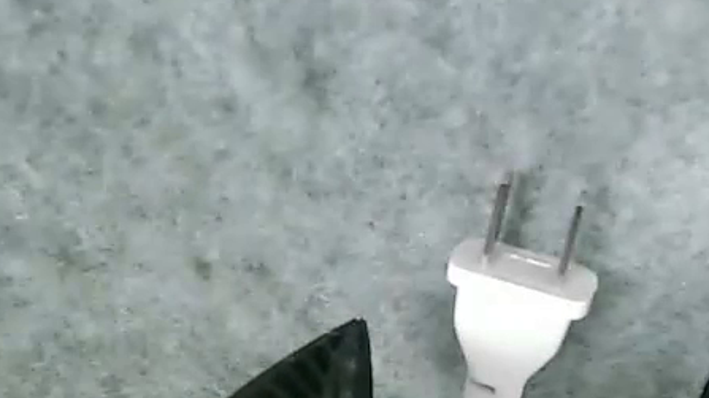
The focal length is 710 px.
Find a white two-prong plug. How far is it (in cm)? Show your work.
Location: (519, 298)
Edges: (448, 274), (560, 347)
Apparent span = sqrt((560 - 448)^2 + (347 - 274)^2) = 134 px
Physical span ≈ 2.3 cm
Depth = focal length * physical span / apparent span = 710 * 2.3 / 134 = 12.2 cm
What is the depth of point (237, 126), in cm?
12.9
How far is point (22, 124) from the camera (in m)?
0.136
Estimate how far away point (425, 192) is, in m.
0.128
